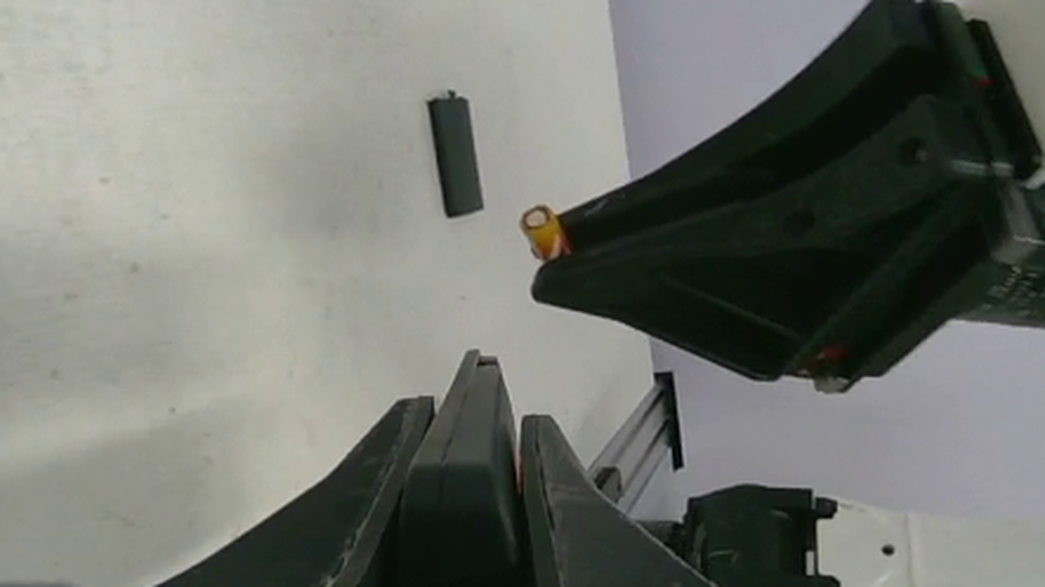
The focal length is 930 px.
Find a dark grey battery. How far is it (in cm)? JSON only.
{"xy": [447, 111], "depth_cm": 44.0}
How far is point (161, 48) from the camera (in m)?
0.270
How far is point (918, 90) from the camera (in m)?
0.237
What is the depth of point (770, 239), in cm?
23.8
